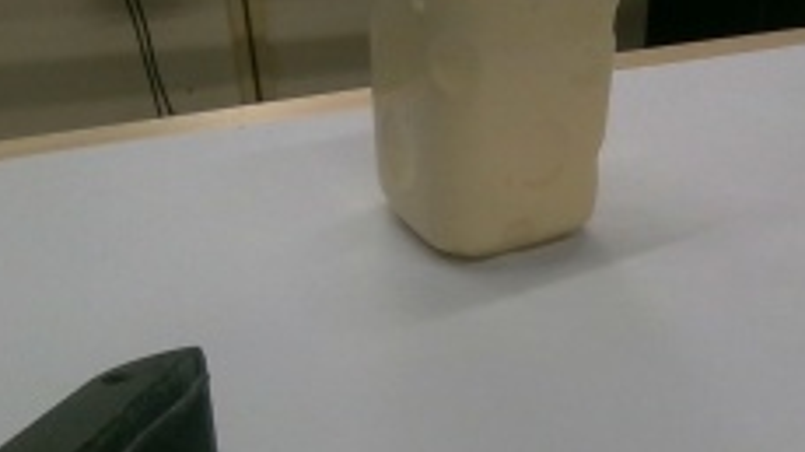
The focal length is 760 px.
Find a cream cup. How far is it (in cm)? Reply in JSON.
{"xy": [495, 92], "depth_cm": 27.6}
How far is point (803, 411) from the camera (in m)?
0.249
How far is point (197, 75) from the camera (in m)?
1.420
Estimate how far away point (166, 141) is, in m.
0.419
